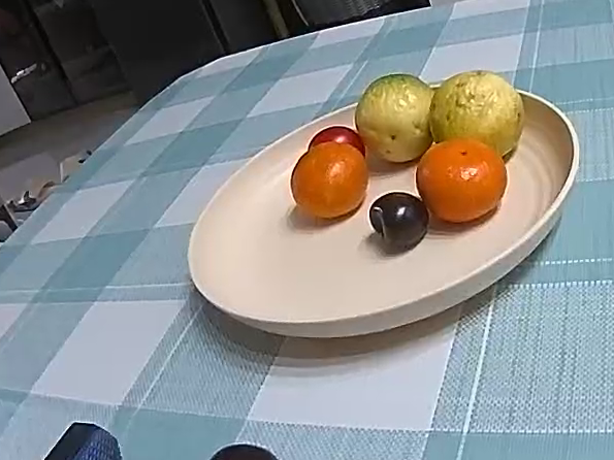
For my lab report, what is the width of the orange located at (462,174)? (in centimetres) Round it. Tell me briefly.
About 4 cm, judging by the image.

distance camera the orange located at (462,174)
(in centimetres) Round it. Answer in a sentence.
That's 27 cm.

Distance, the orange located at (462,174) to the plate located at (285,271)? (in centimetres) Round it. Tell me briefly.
Approximately 10 cm.

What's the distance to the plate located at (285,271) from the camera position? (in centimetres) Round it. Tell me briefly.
Roughly 31 cm.

